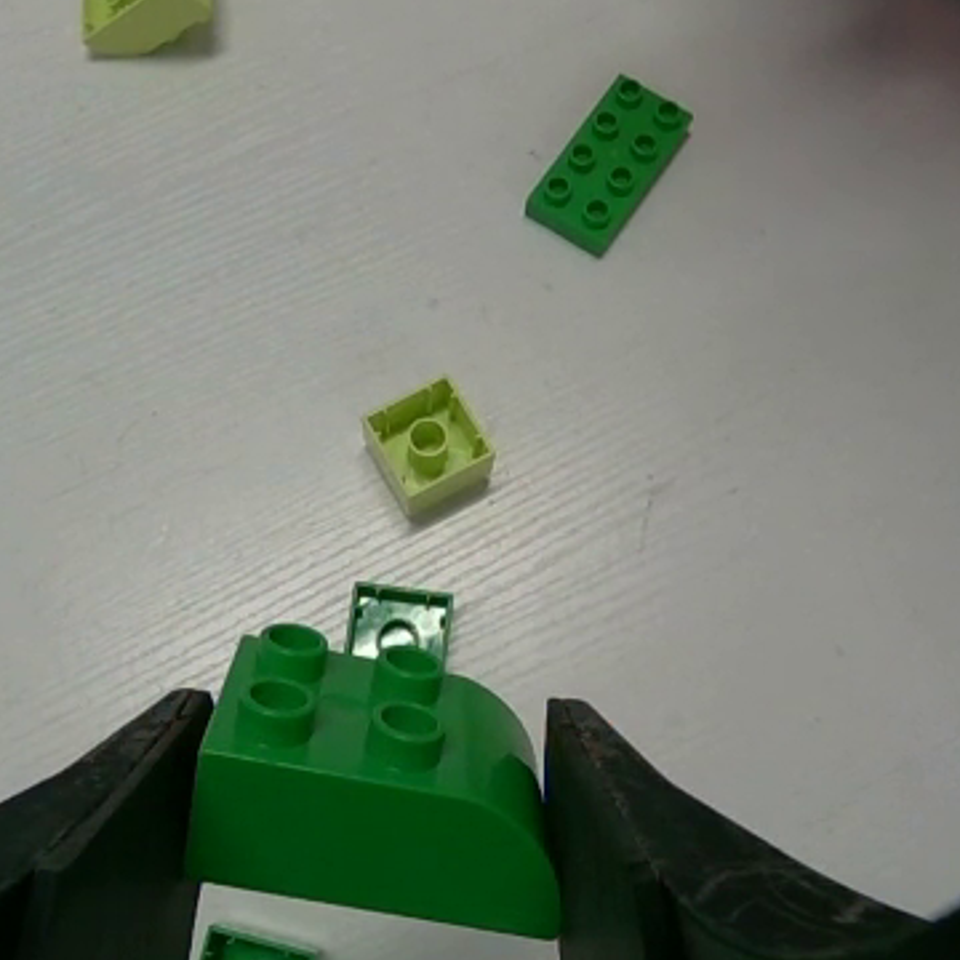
Would a coin placed midway between the green curved brick near (x=369, y=785) and the small green tile near (x=588, y=193) be on the left of the small green tile near (x=588, y=193) in the photo?
(a) yes (b) no
Answer: a
If this scene were split into depth-ordered layers for compositing, would the layer for the small green tile near (x=588, y=193) sit below the layer for the green curved brick near (x=369, y=785)?
(a) no (b) yes
Answer: b
Sweeping your gaze from the left side of the picture, which of the small green tile near (x=588, y=193) or the green curved brick near (x=369, y=785) would you notice earlier?
(a) the green curved brick (b) the small green tile
Answer: a
If a torch held at the camera lights two identical objects, which ends up lit more weakly, the green curved brick near (x=369, y=785) or the small green tile near (x=588, y=193)?
(a) the small green tile (b) the green curved brick
Answer: a
